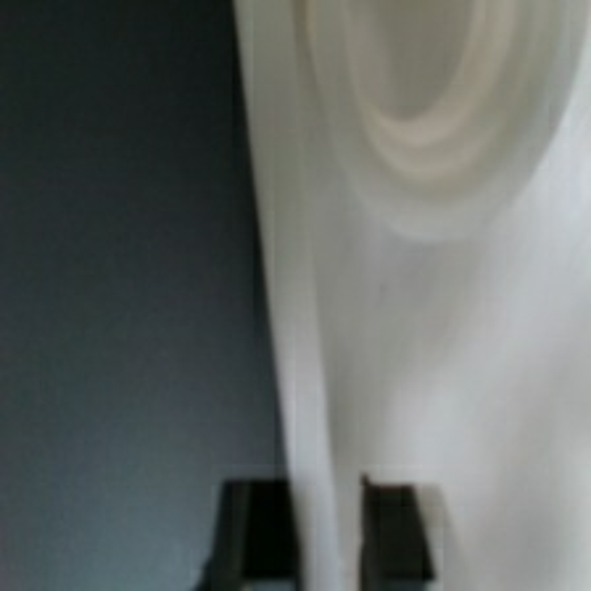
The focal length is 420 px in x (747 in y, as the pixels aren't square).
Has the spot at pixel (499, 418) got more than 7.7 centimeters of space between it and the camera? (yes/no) yes
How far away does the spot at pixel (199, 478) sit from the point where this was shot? roughly 10.4 centimeters
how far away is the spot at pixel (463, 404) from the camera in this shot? roughly 11.5 centimeters
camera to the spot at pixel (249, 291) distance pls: roughly 9.7 centimeters
